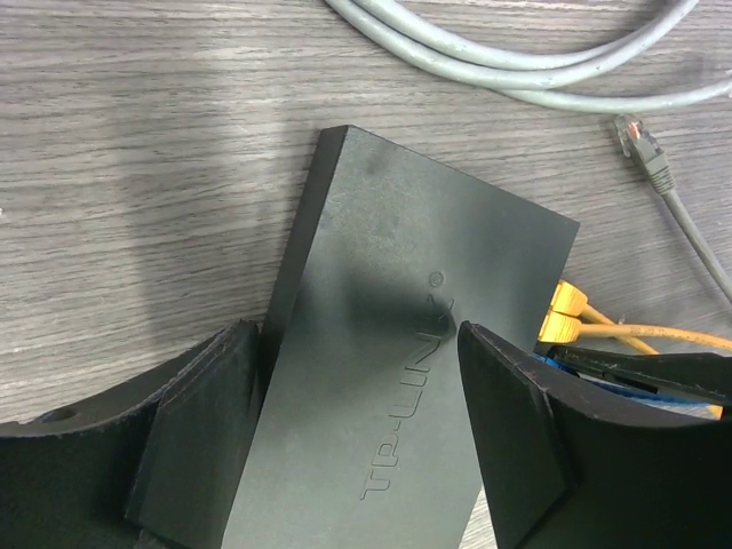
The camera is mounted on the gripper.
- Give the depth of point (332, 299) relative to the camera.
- approx. 13.4 cm
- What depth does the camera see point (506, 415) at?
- approx. 10.1 cm
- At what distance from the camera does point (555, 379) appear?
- approx. 9.3 cm
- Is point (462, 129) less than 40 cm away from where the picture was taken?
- yes
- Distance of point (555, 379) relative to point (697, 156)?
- approx. 19.7 cm
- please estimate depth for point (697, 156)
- approx. 22.2 cm
